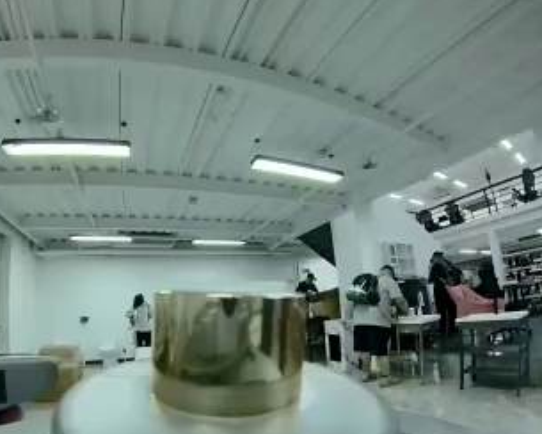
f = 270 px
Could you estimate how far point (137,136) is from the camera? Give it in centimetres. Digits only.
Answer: 248.5
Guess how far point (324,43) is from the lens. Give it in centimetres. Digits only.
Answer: 182.7
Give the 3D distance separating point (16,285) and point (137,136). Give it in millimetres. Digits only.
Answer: 3875
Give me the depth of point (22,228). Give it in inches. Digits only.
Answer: 136.4
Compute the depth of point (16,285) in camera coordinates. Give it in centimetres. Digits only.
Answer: 345.3
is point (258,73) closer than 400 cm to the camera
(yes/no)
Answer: yes
